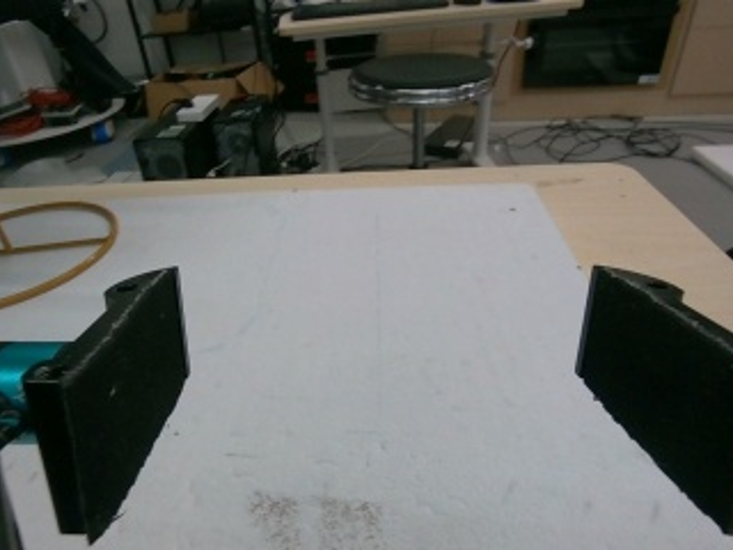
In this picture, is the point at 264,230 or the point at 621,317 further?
the point at 264,230

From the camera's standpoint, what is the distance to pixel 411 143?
2.405 metres

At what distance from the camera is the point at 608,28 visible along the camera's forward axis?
2357mm

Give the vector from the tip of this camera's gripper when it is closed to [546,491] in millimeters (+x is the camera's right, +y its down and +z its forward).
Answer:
(67, 76, 81)

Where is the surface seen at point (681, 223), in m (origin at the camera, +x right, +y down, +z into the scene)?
(0.238, -0.039, 0.394)

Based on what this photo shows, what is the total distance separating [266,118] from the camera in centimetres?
184.1

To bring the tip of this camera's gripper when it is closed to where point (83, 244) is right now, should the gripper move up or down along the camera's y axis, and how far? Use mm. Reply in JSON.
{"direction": "up", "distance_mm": 30}

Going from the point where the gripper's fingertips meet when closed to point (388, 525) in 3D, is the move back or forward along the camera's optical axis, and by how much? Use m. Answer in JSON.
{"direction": "forward", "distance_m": 0.071}

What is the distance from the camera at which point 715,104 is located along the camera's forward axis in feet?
8.101

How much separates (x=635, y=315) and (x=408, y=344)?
17.9 cm

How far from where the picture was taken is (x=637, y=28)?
2.347 metres

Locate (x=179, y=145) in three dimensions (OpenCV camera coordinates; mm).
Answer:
(-588, -407, 1522)

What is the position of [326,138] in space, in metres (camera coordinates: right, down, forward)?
(-0.153, -0.510, 1.858)

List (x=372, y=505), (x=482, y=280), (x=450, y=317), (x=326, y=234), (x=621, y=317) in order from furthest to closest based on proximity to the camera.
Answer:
(x=326, y=234) → (x=482, y=280) → (x=450, y=317) → (x=372, y=505) → (x=621, y=317)

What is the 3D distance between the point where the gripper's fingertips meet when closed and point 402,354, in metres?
0.151

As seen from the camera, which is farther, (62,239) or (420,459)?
(62,239)

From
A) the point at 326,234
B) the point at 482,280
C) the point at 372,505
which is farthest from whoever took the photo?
the point at 326,234

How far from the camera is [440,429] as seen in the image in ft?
0.717

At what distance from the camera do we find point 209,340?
27.3 cm

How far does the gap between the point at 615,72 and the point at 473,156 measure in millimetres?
999

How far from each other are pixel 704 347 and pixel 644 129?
2.732 m

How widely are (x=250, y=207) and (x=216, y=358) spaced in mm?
182

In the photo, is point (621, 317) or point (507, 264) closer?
point (621, 317)

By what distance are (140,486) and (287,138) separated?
251.2cm

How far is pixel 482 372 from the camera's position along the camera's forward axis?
0.807 feet

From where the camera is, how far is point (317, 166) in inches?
84.12

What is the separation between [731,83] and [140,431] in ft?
9.943
